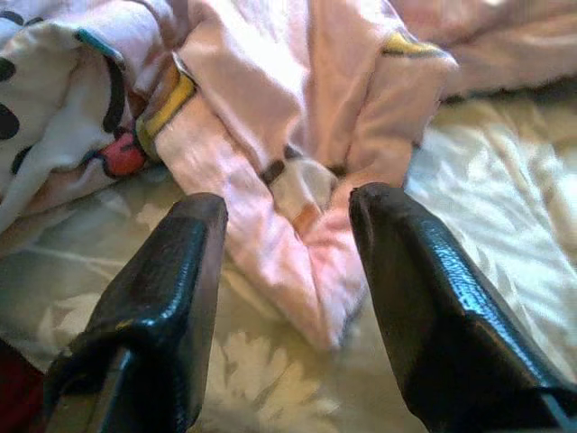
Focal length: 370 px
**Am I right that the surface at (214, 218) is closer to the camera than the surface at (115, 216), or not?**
Yes.

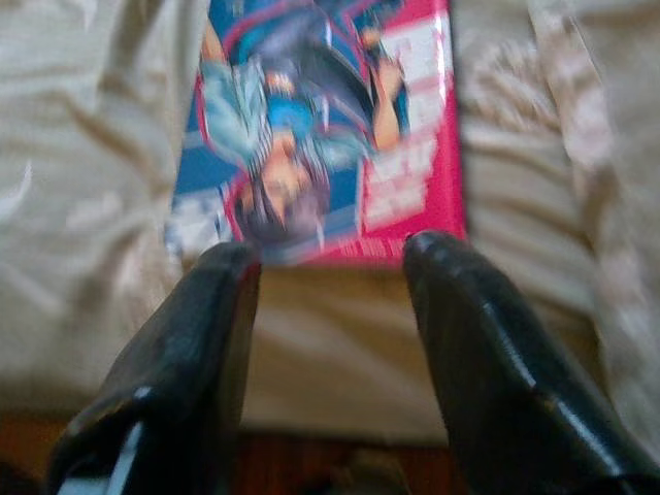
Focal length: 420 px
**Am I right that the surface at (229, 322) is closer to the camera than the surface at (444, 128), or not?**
Yes.

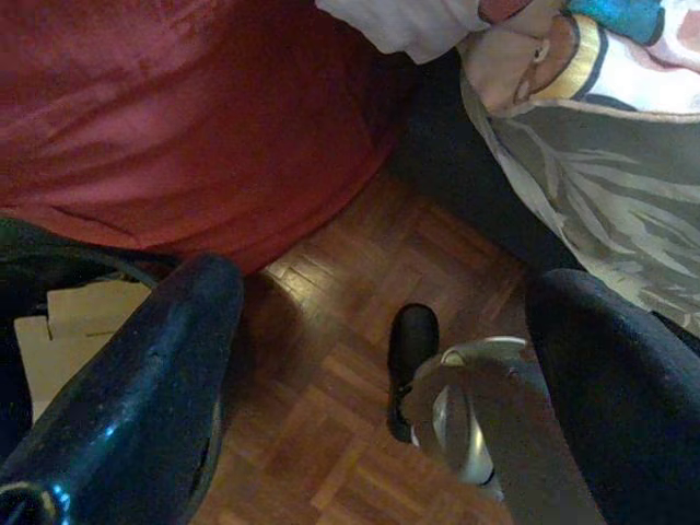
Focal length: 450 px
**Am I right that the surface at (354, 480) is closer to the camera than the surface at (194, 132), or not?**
No.

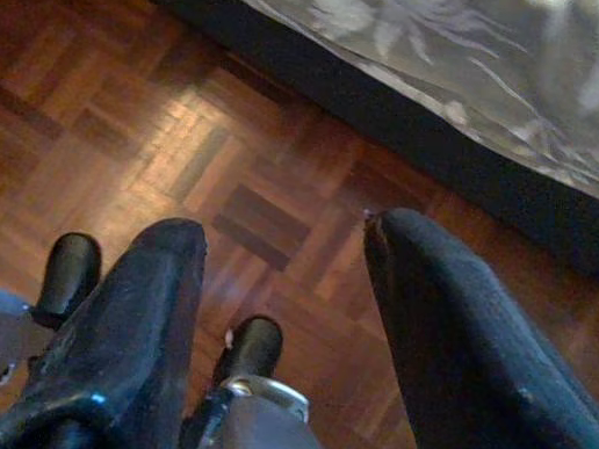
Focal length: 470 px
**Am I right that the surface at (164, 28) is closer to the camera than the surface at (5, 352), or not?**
No.

